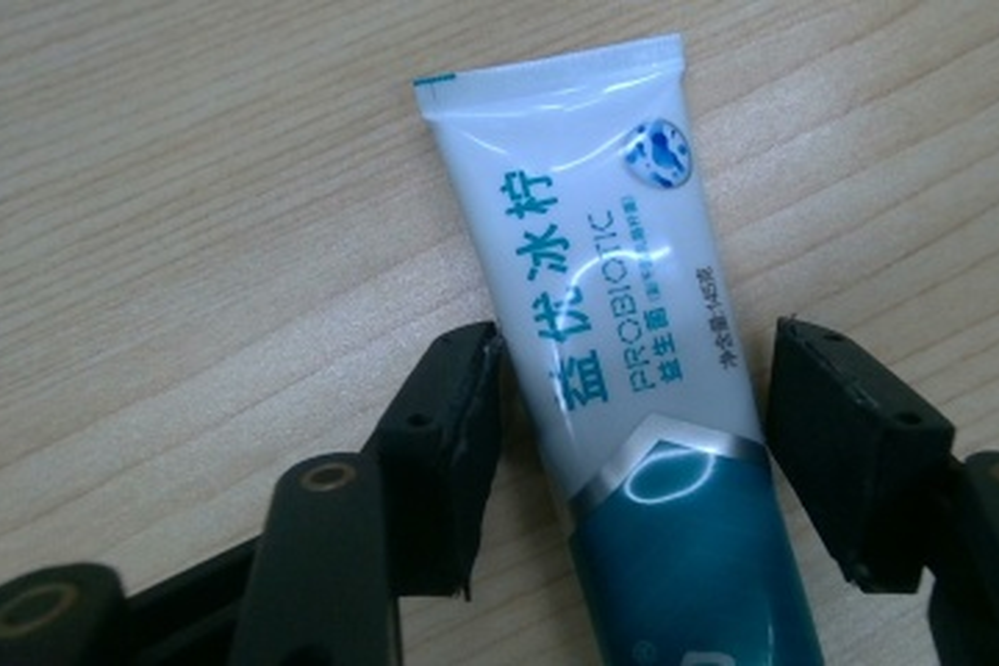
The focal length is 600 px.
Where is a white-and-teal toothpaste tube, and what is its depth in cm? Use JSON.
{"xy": [564, 137], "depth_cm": 9.7}
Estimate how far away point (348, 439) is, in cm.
11.1
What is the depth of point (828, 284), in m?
0.110
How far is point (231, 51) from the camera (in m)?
0.112
